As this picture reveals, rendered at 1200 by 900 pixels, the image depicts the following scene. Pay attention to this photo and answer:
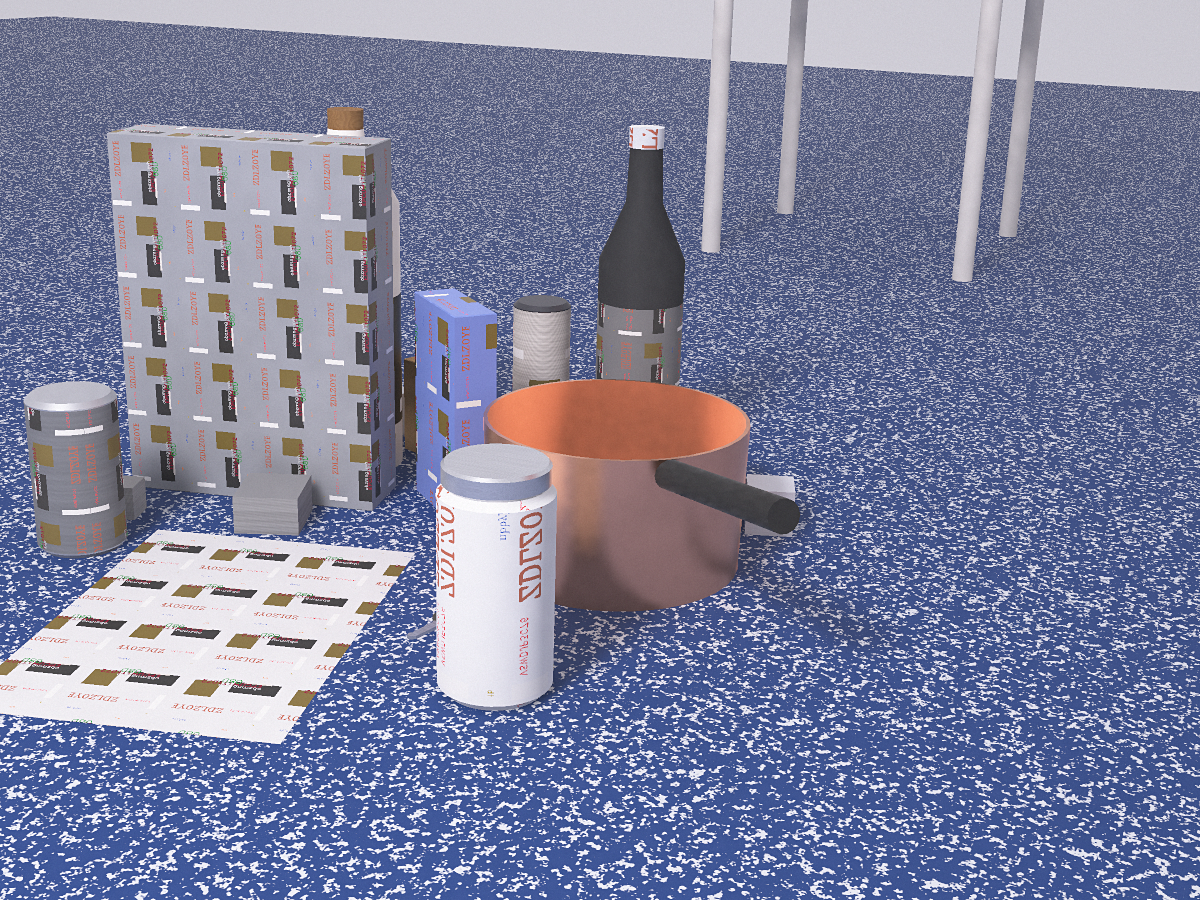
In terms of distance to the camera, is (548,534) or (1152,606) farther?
(1152,606)

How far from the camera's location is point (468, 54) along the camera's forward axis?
5542 millimetres

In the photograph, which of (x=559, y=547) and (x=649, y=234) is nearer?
(x=559, y=547)

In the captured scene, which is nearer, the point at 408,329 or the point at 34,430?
the point at 34,430

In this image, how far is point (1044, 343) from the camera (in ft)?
6.06

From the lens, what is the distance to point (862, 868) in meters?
0.80

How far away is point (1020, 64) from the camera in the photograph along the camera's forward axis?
2.41 metres

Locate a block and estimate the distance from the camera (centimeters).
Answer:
(272, 504), 120.0 centimeters

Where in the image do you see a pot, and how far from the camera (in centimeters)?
(640,504), 106.5 centimeters

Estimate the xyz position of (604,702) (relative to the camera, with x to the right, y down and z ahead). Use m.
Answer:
(0.003, 0.159, 0.964)

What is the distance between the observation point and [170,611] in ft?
3.51

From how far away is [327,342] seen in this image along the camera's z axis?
1.22m

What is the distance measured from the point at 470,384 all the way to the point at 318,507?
0.581 feet

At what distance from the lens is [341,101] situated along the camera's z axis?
4.03 m

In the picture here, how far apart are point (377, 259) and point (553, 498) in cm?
37.2

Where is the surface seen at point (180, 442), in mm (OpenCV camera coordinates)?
(-350, -6, 1277)

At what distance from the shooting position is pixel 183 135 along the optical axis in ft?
3.94

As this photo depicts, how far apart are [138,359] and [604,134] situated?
242.0 cm

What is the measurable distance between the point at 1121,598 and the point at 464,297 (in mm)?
560
